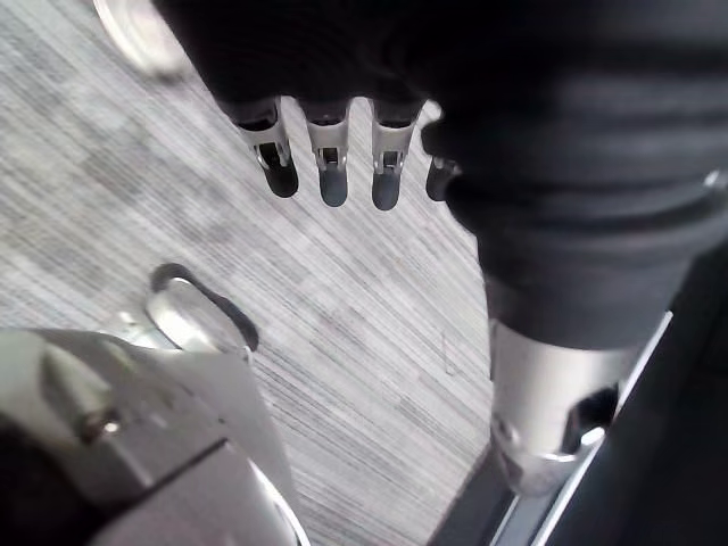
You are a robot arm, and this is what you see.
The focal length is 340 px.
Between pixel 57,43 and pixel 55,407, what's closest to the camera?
pixel 55,407
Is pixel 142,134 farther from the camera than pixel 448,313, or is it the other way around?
pixel 448,313
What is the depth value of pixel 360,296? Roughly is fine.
approximately 645 millimetres
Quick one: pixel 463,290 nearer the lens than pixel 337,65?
no
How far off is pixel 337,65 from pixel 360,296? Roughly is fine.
approximately 578 millimetres
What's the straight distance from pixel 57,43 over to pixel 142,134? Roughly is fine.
approximately 144 millimetres
